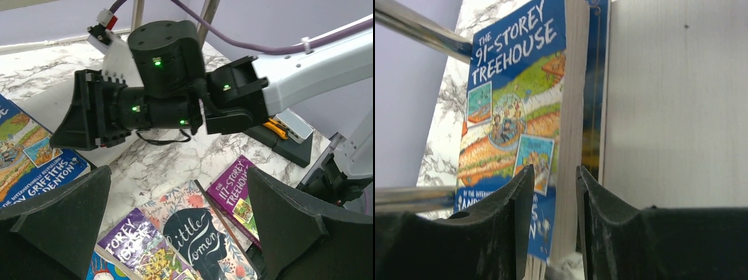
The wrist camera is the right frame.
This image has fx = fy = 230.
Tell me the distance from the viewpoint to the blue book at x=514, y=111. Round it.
Close to 7 inches.
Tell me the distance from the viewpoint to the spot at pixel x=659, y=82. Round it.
Close to 6 inches.
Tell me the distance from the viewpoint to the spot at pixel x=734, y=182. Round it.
Close to 5 inches.
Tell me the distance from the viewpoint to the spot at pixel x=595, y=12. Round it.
Close to 7 inches.
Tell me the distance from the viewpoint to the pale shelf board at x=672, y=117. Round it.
Close to 6 inches.
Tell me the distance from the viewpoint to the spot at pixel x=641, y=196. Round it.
Close to 6 inches.
